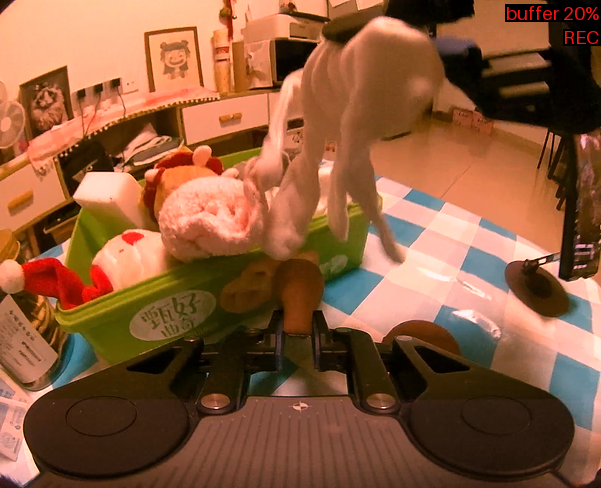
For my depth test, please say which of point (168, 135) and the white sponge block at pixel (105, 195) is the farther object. Point (168, 135)
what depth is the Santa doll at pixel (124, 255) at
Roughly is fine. 0.15 m
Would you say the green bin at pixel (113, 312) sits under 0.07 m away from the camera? No
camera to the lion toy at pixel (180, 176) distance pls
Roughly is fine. 0.19 m
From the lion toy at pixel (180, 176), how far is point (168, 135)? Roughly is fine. 1.08 m
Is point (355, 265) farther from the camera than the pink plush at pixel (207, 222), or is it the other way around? Point (355, 265)
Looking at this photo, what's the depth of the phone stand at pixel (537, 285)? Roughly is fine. 0.20 m
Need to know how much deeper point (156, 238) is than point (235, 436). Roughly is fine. 0.12 m
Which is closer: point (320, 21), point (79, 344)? Point (79, 344)
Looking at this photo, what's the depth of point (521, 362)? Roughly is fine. 0.14 m
